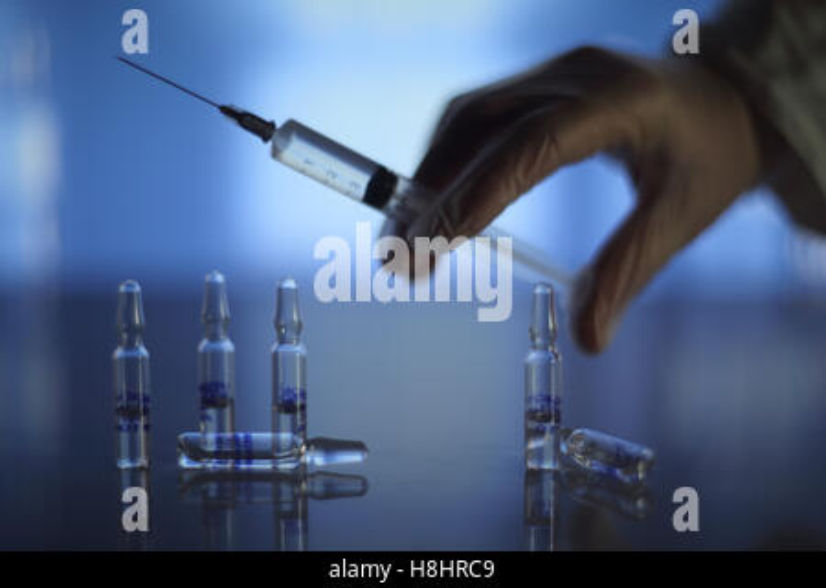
(1) Find the real distance, not the image one, between the syringe barrel at (333, 164) and the lying glass ampoule at (265, 451). (Unit: centimeters) Digits only.
Solution: 10.0
(2) i need the depth for the syringe at (355, 175)
(Unit: centimeters) Digits only.
Solution: 46.4
(3) What distance is the point at (696, 72) from the camera at, in centimeters? Digits only.
Solution: 45.3
(4) How far is the upright glass ampoule at (131, 379) from where the picture was taken, in centimeters? Digits only.
Solution: 44.8
